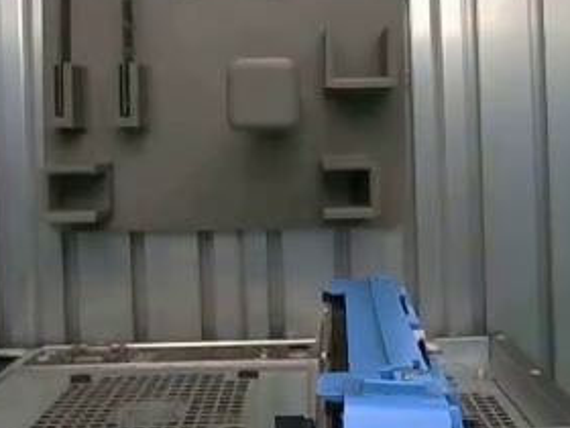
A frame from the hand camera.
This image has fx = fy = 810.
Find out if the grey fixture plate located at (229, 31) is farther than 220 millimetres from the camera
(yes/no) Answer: Yes.
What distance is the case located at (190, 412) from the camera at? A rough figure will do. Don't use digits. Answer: Three hundred fifty-one millimetres.
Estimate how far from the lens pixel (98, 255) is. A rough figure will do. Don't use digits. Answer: Four hundred seventy-five millimetres.
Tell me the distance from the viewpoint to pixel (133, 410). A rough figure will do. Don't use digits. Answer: Three hundred fifty-seven millimetres.
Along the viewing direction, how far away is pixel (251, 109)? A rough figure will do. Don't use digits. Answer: Three hundred twenty-three millimetres.
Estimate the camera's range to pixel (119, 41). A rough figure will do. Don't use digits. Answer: Four hundred fifty-five millimetres.
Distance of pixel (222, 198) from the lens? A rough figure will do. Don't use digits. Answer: Four hundred sixty-five millimetres.
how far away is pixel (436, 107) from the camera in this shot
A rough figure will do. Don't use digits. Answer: Four hundred sixty-four millimetres.
